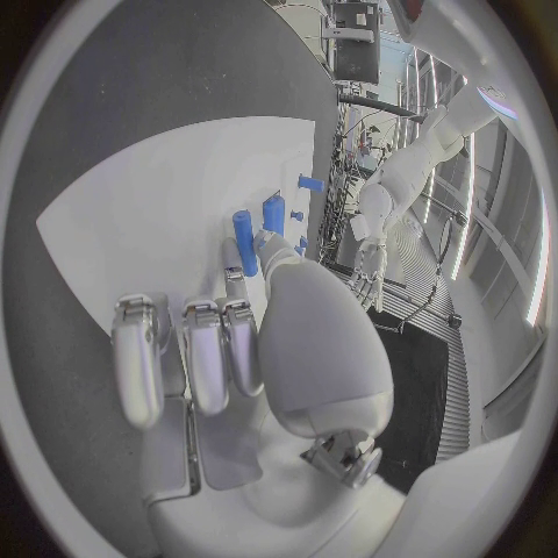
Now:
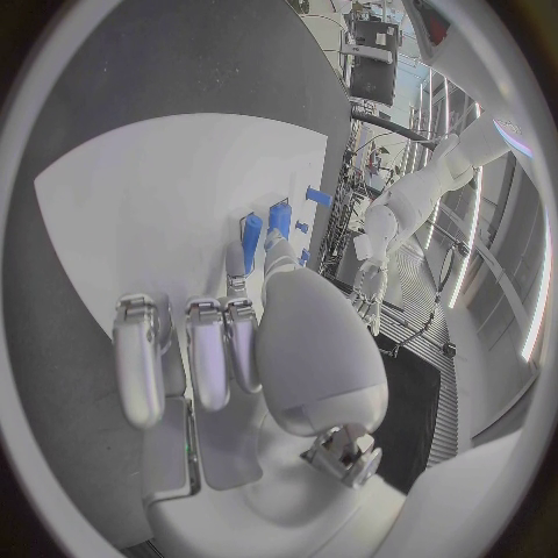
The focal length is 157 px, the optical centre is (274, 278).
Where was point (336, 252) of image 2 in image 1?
[335, 237]
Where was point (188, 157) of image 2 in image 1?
[183, 165]
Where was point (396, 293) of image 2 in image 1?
[397, 269]
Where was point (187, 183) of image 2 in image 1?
[185, 190]
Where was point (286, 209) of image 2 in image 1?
[279, 202]
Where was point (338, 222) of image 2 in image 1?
[334, 206]
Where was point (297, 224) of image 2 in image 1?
[291, 214]
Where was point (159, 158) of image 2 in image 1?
[156, 171]
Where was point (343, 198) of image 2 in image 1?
[337, 182]
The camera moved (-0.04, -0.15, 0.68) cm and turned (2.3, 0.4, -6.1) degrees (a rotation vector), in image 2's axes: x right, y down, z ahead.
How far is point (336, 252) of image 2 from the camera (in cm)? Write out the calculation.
In image 1: (335, 237)
Lens distortion: too large to triangulate
Estimated depth ≈ 85.7 cm
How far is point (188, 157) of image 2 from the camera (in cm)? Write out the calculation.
In image 1: (183, 165)
Lens distortion: too large to triangulate
Estimated depth ≈ 7.8 cm
